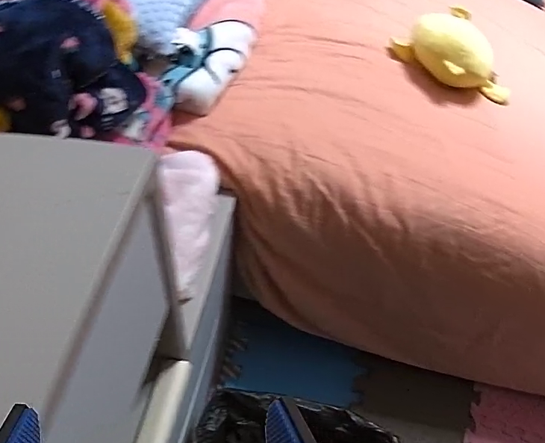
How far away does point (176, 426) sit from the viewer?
500mm

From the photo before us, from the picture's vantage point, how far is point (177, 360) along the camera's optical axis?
51.6 centimetres

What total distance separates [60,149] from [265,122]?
0.487m

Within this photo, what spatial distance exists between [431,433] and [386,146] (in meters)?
0.618

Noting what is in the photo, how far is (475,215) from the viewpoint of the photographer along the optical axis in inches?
27.58

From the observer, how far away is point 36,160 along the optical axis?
27.2cm

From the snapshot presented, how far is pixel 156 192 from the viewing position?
29.8cm

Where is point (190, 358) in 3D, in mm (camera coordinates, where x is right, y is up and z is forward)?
(-101, -172, 554)

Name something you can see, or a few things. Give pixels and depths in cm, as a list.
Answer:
- yellow plush toy [452,51]: 83.4 cm
- orange cover [452,212]: 70.0 cm

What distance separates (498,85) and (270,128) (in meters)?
0.599

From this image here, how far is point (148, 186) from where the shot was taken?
0.912ft

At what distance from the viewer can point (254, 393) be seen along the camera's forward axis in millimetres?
714

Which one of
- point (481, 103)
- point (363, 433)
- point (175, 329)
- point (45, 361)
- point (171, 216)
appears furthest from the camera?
point (481, 103)

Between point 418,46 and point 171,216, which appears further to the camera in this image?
point 418,46

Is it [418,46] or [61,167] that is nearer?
[61,167]

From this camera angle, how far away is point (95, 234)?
239 millimetres

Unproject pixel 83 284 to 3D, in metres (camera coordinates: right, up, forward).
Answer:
(-0.096, -0.031, 0.219)

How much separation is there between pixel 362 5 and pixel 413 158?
22.44 inches
